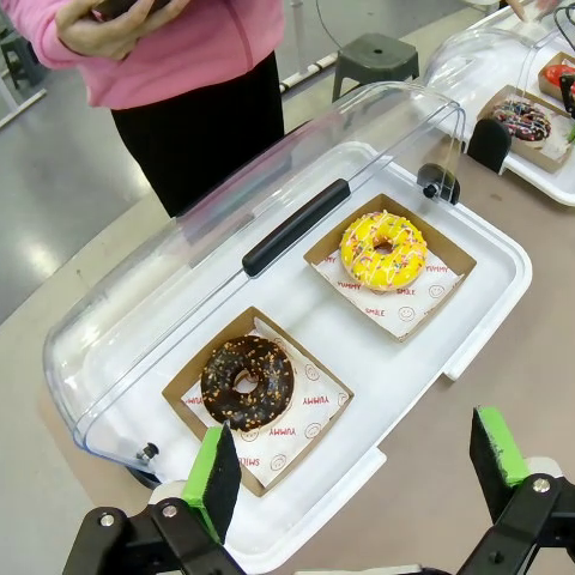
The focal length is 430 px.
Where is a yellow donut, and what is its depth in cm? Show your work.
Position in the image: (382, 272)
Edge pixels: (352, 224), (413, 278)
Apparent span = sqrt((413 - 352)^2 + (278 - 224)^2) = 81 px
Real span: about 8.9 cm
Depth = focal length * real span / apparent span = 430 * 8.9 / 81 = 47.2 cm
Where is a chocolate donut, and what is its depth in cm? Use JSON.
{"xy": [252, 353], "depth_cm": 40.9}
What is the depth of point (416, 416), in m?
0.415
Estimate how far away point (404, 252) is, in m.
0.460
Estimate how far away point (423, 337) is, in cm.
44.7
